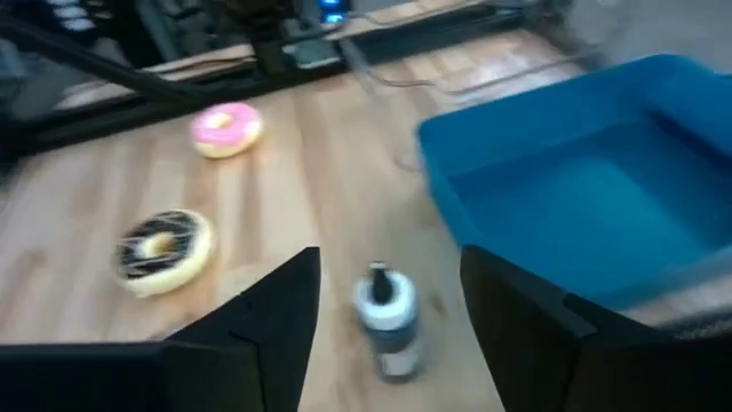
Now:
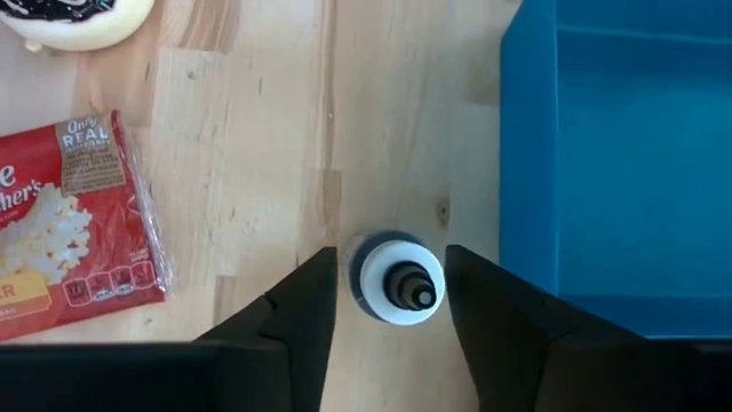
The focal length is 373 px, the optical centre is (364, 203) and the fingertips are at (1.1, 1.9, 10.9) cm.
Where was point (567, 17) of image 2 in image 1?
[451, 166]
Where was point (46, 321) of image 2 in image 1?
out of view
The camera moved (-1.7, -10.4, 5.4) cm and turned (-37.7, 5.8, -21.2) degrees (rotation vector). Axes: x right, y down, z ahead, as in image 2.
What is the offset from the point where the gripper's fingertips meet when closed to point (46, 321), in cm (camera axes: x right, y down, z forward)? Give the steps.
In image 1: out of view, so can't triangulate
Depth by eye ≈ 18.4 cm
Right of the camera ≈ -15.9 cm
Down from the camera ≈ 5.9 cm
From the fingertips = (right, down, depth) − fingertips = (-15.9, 5.9, 18.4) − (1.1, 1.9, 10.9) = (-17.0, 4.0, 7.5) cm
Between the fingers? no
